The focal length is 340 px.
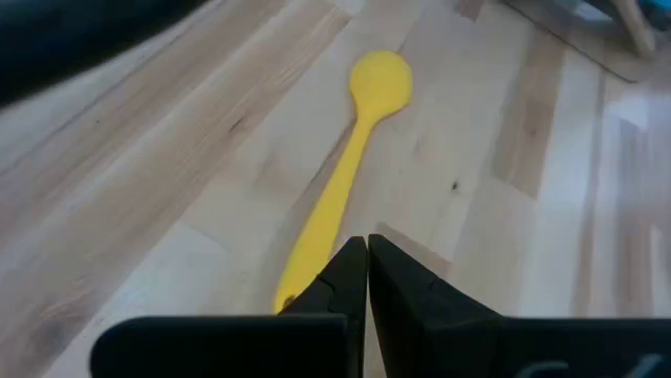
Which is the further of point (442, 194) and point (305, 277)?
point (442, 194)

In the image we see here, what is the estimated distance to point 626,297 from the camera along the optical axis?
0.683 feet

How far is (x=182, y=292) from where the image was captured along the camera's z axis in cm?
15.0

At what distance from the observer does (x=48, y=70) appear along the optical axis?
181 millimetres

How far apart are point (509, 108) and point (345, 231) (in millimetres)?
173

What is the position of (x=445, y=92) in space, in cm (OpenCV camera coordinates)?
(7.9, -7.3, 25.0)

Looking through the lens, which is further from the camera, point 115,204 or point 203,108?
point 203,108

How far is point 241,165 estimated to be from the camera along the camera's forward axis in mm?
184

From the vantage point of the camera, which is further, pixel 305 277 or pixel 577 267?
pixel 577 267

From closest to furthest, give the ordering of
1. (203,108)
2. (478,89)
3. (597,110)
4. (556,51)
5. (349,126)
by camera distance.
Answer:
1. (203,108)
2. (349,126)
3. (478,89)
4. (597,110)
5. (556,51)

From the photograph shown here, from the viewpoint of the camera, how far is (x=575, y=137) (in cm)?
26.5

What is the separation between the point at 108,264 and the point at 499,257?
0.663ft

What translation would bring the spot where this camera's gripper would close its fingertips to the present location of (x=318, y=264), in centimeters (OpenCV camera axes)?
(-2.0, 1.6, 5.7)

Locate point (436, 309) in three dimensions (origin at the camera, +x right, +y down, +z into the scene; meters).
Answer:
(0.018, 0.021, 0.061)

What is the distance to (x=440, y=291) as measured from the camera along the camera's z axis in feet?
0.223

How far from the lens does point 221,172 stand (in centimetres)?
18.0

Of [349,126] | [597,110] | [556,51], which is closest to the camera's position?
[349,126]

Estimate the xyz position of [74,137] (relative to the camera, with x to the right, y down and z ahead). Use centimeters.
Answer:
(-13.2, -2.8, 16.9)

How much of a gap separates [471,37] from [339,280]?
0.950ft

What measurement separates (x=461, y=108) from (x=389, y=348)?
0.686ft

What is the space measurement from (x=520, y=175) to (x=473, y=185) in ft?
0.136

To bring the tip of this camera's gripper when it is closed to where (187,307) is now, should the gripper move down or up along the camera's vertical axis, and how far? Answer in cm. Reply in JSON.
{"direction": "down", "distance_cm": 3.1}

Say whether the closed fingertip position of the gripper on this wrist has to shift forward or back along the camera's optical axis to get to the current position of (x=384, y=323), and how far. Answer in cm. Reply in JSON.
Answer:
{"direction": "back", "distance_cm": 2.7}

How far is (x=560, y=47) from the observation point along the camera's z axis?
319 mm

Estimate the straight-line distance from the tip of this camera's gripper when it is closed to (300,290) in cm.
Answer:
6.2

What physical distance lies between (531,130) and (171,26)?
0.862 ft

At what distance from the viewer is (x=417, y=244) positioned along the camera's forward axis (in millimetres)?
189
